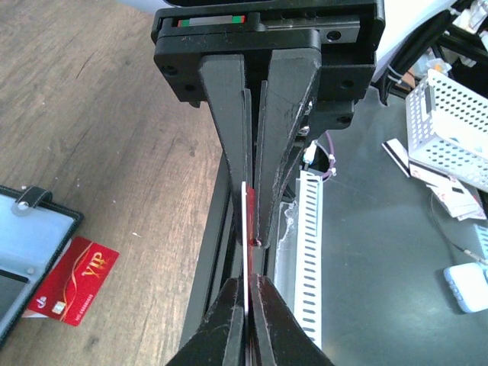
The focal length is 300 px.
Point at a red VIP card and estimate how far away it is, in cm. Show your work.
Position in the image: (63, 297)
Edges: (53, 269), (96, 294)
Span in the image = sqrt((96 - 53)**2 + (294 - 269)**2) = 50 px
Actual span ~ 5.4 cm
Distance = focal length * actual span / span in the image = 300 * 5.4 / 50 = 32.4 cm
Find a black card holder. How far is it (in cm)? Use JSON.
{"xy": [38, 226], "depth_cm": 32.7}
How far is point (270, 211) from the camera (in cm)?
12.2
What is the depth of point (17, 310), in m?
0.29
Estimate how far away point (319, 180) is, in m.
0.51
